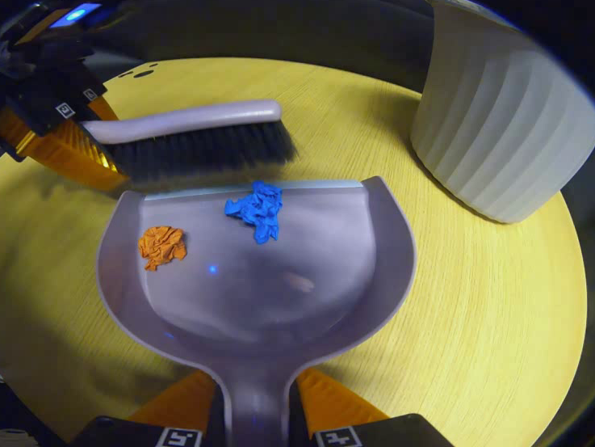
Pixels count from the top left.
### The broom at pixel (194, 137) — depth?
0.157 m.

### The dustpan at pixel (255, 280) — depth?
0.164 m.

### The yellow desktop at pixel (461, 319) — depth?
0.157 m.

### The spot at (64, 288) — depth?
0.143 m.

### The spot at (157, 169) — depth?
0.154 m.

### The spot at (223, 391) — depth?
0.087 m.

